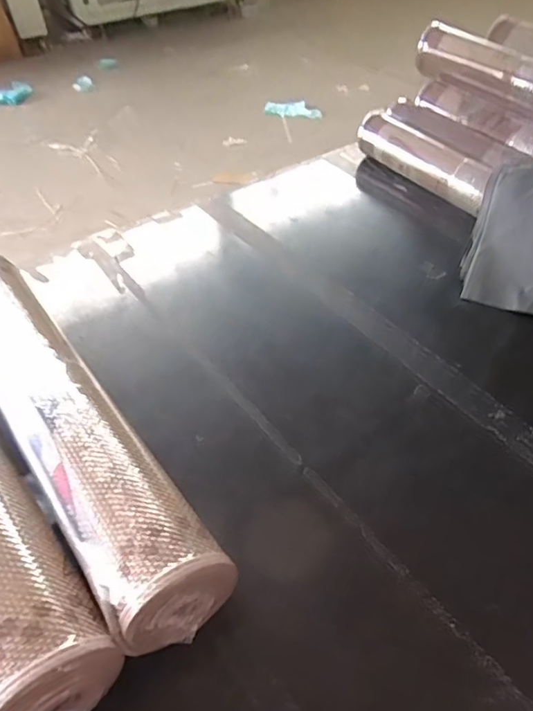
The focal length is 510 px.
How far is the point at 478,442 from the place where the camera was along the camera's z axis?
51.1cm

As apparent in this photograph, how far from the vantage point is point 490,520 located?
0.45 m

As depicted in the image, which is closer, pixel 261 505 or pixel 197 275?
pixel 261 505

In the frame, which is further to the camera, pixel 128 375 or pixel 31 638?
pixel 128 375

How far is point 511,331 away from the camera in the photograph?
0.65 m

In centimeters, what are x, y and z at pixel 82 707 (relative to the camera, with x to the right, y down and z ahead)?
(-12.7, 24.6, 34.1)

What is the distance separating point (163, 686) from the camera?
0.39 metres

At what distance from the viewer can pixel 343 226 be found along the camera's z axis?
84.9cm

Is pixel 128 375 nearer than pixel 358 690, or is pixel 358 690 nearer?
pixel 358 690

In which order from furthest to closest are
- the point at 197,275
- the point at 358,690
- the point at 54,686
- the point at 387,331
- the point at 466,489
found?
the point at 197,275 > the point at 387,331 > the point at 466,489 > the point at 358,690 > the point at 54,686

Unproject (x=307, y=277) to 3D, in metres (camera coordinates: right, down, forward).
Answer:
(0.063, -0.107, 0.749)

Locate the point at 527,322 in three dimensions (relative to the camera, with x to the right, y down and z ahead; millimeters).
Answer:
(345, -42, 647)

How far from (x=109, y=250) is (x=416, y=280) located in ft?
1.48

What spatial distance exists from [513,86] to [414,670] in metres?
0.95

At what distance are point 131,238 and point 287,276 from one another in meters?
0.25

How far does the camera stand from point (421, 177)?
2.974ft

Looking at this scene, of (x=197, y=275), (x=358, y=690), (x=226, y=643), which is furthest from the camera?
(x=197, y=275)

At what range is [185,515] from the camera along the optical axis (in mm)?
395

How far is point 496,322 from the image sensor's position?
2.164ft

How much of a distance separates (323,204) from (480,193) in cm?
25.4

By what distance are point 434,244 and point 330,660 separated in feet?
2.04

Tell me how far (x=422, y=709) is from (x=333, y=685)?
0.228ft

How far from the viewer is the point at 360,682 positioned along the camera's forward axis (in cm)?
36.0
